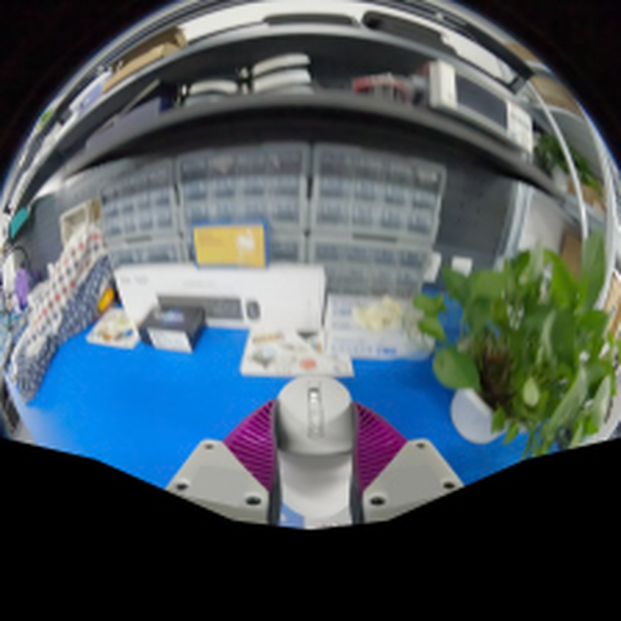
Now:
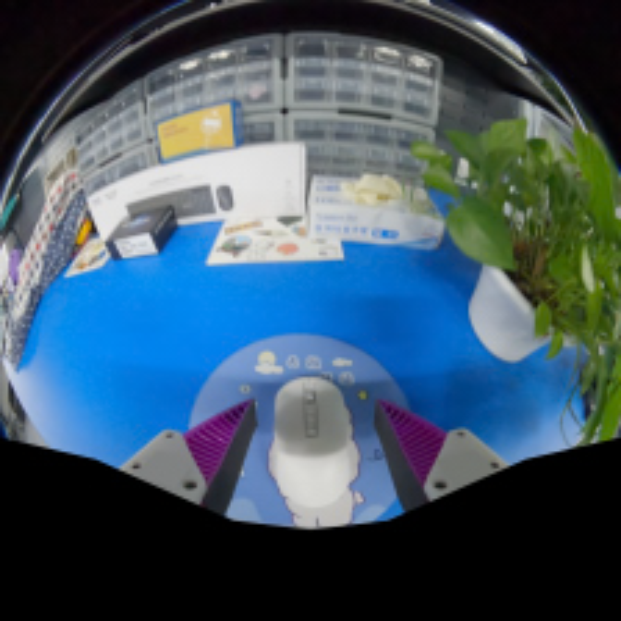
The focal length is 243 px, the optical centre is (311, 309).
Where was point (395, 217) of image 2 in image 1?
[395, 339]
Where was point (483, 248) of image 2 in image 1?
[457, 378]
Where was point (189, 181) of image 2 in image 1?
[222, 290]
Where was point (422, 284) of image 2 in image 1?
[414, 392]
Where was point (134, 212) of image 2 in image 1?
[165, 303]
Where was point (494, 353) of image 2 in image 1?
[468, 438]
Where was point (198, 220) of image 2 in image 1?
[226, 324]
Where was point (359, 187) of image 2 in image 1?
[367, 314]
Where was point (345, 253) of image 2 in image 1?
[354, 370]
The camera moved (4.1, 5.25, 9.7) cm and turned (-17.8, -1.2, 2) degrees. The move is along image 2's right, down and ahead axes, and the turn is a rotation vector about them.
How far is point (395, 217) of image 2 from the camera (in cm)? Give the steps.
In image 1: (395, 339)
Lens distortion: too large to triangulate
Depth ≈ 33.4 cm
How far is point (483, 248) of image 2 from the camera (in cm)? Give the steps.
In image 1: (457, 378)
Lens distortion: too large to triangulate
Depth ≈ 16.3 cm
